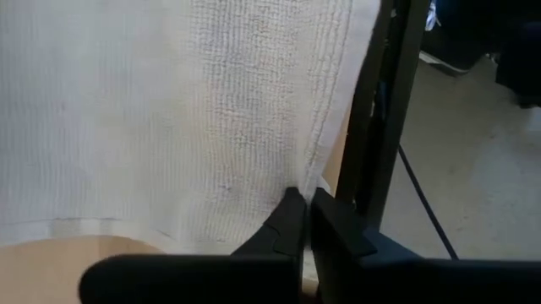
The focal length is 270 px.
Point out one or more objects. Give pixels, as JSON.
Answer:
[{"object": "bar", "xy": [381, 127]}]

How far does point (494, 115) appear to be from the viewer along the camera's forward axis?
0.735 meters

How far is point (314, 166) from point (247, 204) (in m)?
0.032

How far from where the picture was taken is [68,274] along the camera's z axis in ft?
0.393

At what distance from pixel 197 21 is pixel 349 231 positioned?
0.271ft

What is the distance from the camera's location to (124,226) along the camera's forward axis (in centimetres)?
11.8

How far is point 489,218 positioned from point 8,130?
102.5cm

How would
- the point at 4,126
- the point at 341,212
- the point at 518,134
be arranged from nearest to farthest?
the point at 341,212 → the point at 4,126 → the point at 518,134

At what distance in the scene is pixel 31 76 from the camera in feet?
0.330

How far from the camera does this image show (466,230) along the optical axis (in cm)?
80.6

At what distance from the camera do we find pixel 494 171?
765 millimetres

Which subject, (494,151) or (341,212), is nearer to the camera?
(341,212)

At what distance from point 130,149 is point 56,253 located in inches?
2.35

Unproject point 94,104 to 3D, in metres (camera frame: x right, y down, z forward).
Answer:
(-0.070, -0.020, 0.106)

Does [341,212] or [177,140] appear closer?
[341,212]

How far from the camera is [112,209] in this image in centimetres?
11.7

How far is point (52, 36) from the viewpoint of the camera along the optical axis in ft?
0.321

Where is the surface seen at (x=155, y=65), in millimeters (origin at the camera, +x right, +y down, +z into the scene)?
(-44, -33, 101)
